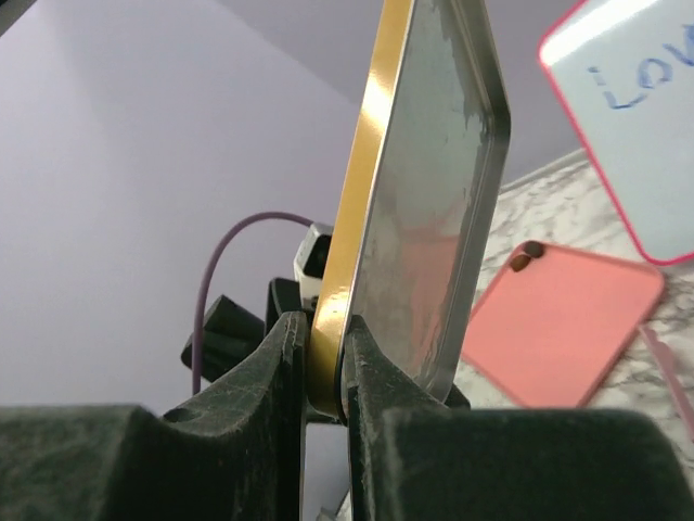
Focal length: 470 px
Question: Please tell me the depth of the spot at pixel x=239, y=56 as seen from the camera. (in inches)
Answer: It's roughly 37.2 in from the lens.

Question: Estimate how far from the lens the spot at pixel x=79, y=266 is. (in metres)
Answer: Roughly 0.775 m.

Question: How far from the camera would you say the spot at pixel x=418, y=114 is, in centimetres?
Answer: Its depth is about 17.2 cm.

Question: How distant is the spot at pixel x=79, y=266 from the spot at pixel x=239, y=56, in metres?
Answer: About 0.505 m apart.

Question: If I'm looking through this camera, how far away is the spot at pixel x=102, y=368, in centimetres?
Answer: Roughly 76.2 cm from the viewpoint.

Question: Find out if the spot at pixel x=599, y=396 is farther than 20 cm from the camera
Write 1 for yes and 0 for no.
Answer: 1

